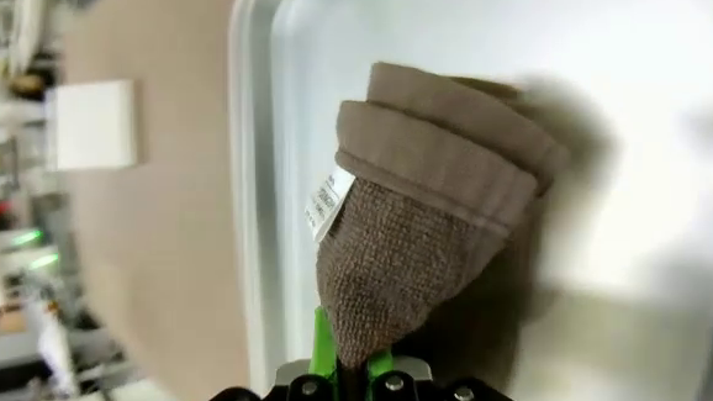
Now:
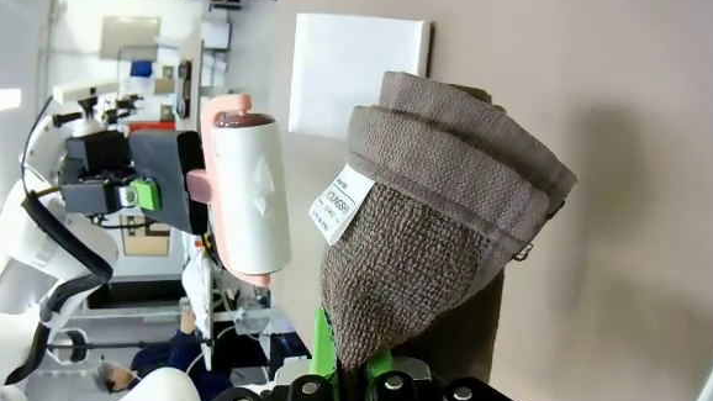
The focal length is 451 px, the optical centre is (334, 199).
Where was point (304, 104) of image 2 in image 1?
[68, 150]
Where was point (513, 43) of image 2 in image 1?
[169, 86]
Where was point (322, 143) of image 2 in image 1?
[99, 181]
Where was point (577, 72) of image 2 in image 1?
[192, 95]
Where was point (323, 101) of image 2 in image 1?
[78, 146]
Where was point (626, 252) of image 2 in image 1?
[221, 192]
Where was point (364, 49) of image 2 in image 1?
[98, 107]
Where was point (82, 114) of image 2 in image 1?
out of view
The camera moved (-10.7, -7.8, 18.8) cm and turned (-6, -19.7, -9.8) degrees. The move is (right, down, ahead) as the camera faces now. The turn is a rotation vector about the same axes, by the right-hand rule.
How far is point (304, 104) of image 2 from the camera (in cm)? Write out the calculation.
Match in image 1: (68, 150)
Lens distortion: too large to triangulate
Estimated depth ≈ 39.5 cm
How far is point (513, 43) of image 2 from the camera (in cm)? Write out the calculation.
Match in image 1: (169, 86)
Lens distortion: too large to triangulate
Estimated depth ≈ 26.4 cm
